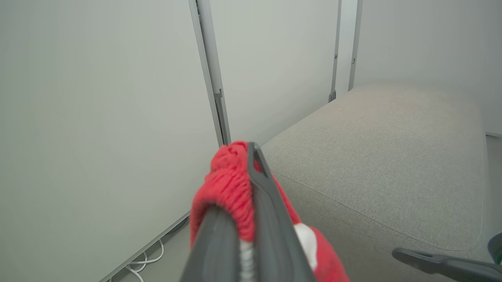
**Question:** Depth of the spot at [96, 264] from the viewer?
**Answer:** 53.9 cm

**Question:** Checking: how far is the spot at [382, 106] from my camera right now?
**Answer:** 72.7 cm

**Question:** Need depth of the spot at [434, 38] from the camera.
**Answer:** 94.7 cm

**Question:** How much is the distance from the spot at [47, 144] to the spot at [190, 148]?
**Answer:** 37.9 cm

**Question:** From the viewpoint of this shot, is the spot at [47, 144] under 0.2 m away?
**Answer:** no

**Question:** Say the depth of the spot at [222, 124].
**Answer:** 79.9 cm

